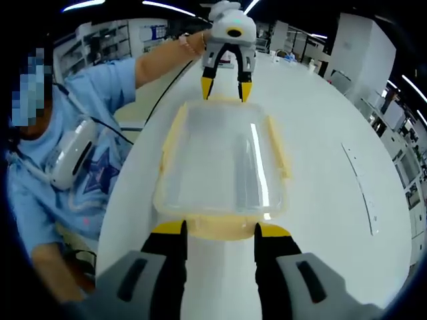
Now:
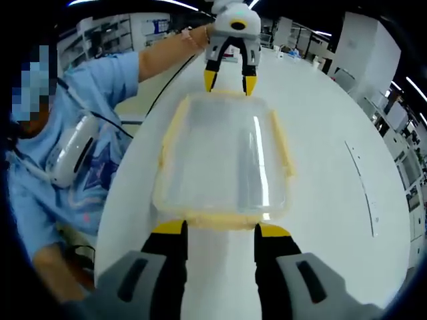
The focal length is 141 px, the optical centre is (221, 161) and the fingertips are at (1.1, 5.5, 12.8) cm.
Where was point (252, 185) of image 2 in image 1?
[250, 187]
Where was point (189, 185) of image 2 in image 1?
[187, 189]
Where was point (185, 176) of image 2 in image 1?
[184, 180]
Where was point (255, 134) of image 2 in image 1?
[252, 139]
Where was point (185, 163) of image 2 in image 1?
[183, 168]
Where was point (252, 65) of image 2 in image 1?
[248, 72]
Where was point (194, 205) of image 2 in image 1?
[193, 206]
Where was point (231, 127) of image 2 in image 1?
[228, 133]
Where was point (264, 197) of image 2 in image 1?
[263, 197]
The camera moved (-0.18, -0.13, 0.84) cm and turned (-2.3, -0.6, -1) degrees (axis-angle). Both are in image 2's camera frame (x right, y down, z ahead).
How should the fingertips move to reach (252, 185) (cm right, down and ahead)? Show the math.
In image 1: (250, 187)
Lens distortion: small
Without the rotation = (250, 187) rotated by (2.3, 0.6, 1) degrees = (251, 182)
Shift in y = 182 - 185 = -3 px, too small to triangulate
Depth by eye ≈ 19.3 cm
Right of the camera ≈ 4.4 cm
Down from the camera ≈ 3.3 cm
Offset = (right, down, depth) - fingertips = (4.4, 3.3, 19.3) - (1.1, 5.5, 12.8) = (3.3, -2.2, 6.5) cm
Between the fingers? no
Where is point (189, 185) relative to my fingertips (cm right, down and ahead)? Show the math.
In image 1: (187, 189)
Lens distortion: small
Without the rotation = (187, 189) rotated by (2.3, 0.6, 1) degrees = (188, 183)
Shift in y = 183 - 185 = -2 px, too small to triangulate
Depth by eye ≈ 18.8 cm
Right of the camera ≈ -4.4 cm
Down from the camera ≈ 3.3 cm
Offset = (right, down, depth) - fingertips = (-4.4, 3.3, 18.8) - (1.1, 5.5, 12.8) = (-5.5, -2.2, 6.0) cm
Between the fingers? no
